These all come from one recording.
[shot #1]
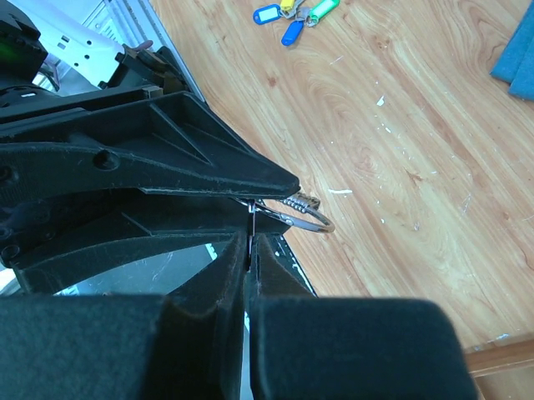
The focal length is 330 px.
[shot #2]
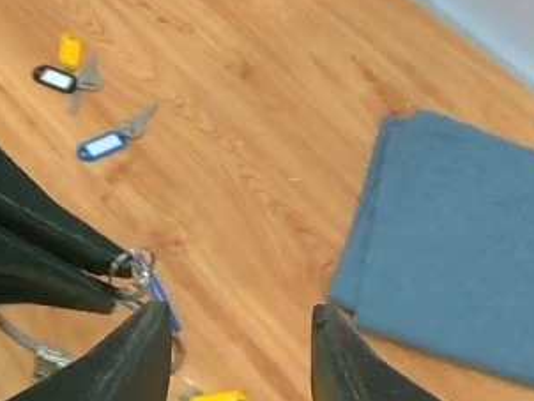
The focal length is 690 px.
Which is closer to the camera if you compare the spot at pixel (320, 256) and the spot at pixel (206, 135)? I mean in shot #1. The spot at pixel (206, 135).
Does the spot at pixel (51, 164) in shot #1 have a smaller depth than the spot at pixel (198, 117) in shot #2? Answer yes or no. Yes.
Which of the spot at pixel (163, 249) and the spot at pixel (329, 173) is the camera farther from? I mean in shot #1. The spot at pixel (329, 173).
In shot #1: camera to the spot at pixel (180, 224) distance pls Approximately 15.4 cm.
